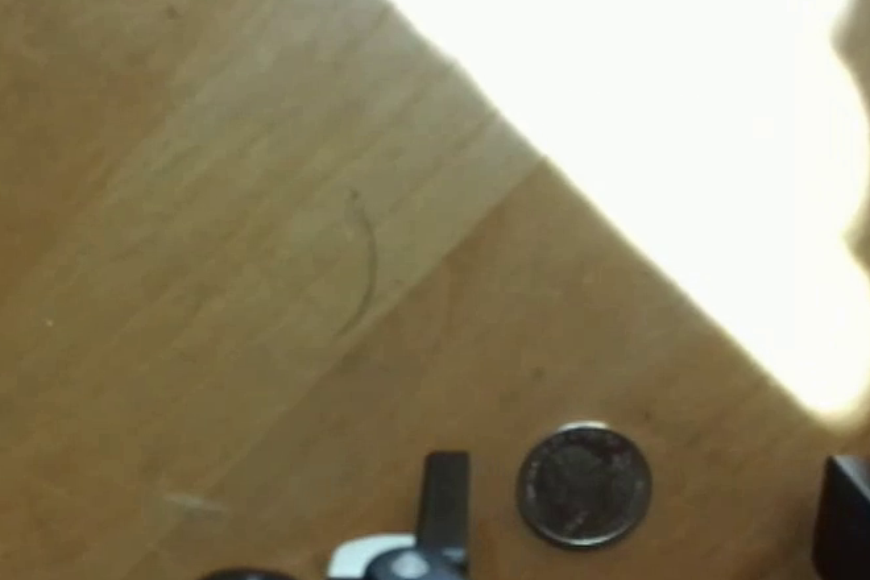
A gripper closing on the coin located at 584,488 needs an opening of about 24 mm.
